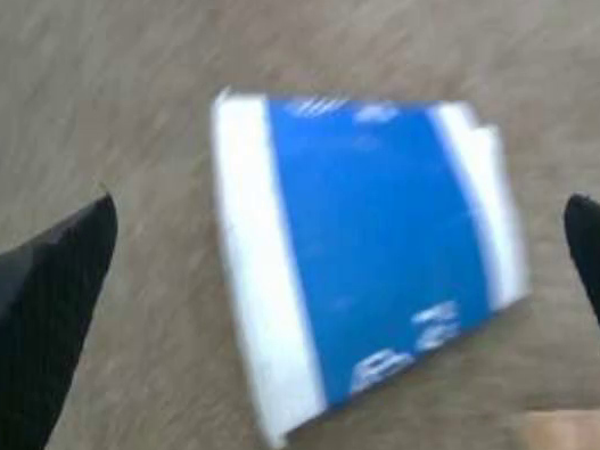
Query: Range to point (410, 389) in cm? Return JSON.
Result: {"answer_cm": 21.2}
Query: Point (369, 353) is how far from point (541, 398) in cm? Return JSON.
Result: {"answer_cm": 6.8}
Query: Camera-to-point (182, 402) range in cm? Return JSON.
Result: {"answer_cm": 20.8}
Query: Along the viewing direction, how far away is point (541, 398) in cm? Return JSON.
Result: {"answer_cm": 21.2}
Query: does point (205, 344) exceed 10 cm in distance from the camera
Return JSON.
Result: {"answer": true}
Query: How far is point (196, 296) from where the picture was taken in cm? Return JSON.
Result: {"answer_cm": 22.3}
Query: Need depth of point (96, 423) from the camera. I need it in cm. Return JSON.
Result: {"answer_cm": 20.4}
